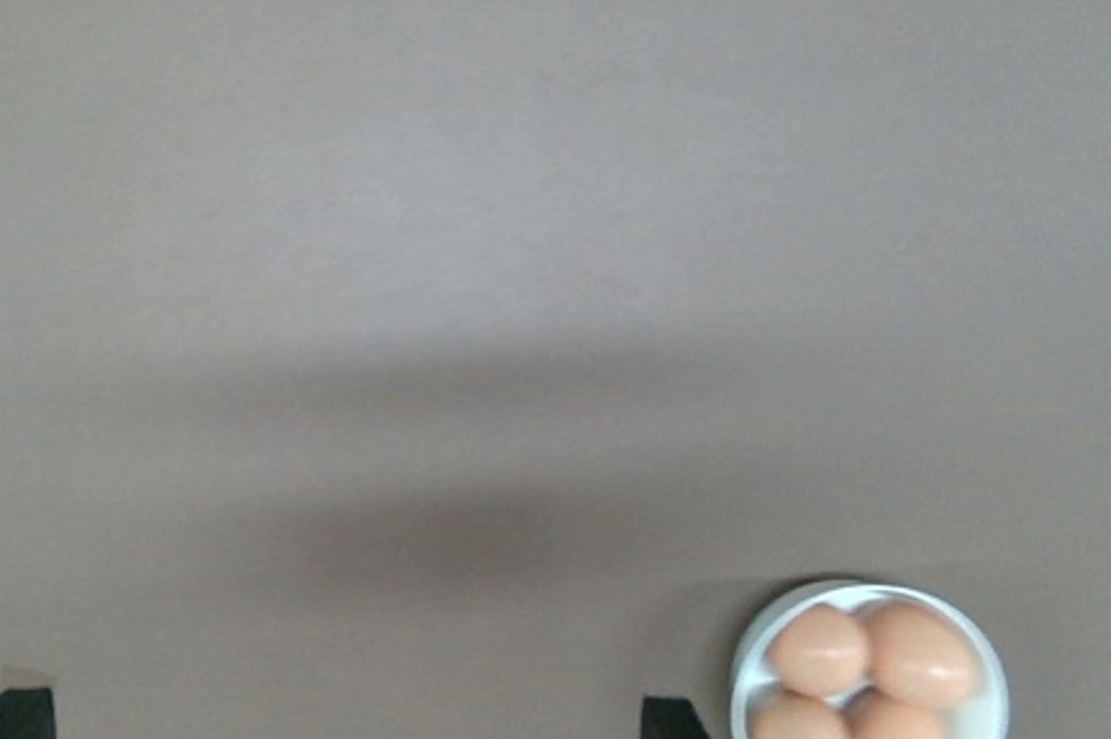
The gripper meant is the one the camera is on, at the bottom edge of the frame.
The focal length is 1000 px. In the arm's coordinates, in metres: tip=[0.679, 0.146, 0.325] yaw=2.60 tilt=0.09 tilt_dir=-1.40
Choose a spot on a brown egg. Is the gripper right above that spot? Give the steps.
Brown egg: at (924, 665)
Going straight down, the gripper lands at: (431, 442)
Offset right in the picture ≈ 0.221 m
Offset up in the picture ≈ -0.096 m
Picture right, in the arm's axes = (cos(yaw), sin(yaw)) = (cos(2.60), sin(2.60)) = (-0.857, 0.516)
Picture up, in the arm's axes = (-sin(yaw), cos(yaw)) = (-0.516, -0.857)
Move = offset right · picture right + offset up · picture up = 0.221 · (-0.857, 0.516) + (-0.096) · (-0.516, -0.857) = (-0.140, 0.196) m
Goal = tip + move = (0.679, 0.146) + (-0.140, 0.196) = (0.539, 0.342) m
Distance to move = √((-0.140)² + 0.196²) = 0.241 m
Lined up (within 0.02 m)? 0.241 ≥ 0.02, so no
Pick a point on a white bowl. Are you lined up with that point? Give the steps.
White bowl: at (983, 717)
Going straight down, the gripper lands at: (431, 442)
Offset right in the picture ≈ 0.254 m
Offset up in the picture ≈ -0.123 m
Picture right, in the arm's axes = (cos(yaw), sin(yaw)) = (cos(2.60), sin(2.60)) = (-0.857, 0.516)
Picture up, in the arm's axes = (-sin(yaw), cos(yaw)) = (-0.516, -0.857)
Move = offset right · picture right + offset up · picture up = 0.254 · (-0.857, 0.516) + (-0.123) · (-0.516, -0.857) = (-0.154, 0.236) m
Goal = tip + move = (0.679, 0.146) + (-0.154, 0.236) = (0.525, 0.382) m
Distance to move = √((-0.154)² + 0.236²) = 0.282 m
Lined up (within 0.02 m)? 0.282 ≥ 0.02, so no
